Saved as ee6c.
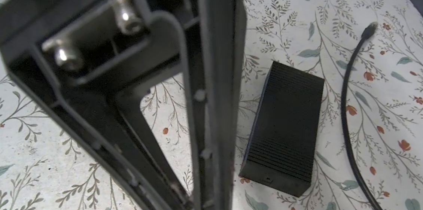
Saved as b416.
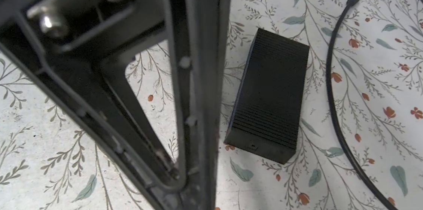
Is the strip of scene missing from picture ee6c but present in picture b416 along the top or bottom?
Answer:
Bottom.
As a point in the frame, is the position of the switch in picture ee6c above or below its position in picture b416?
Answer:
Below.
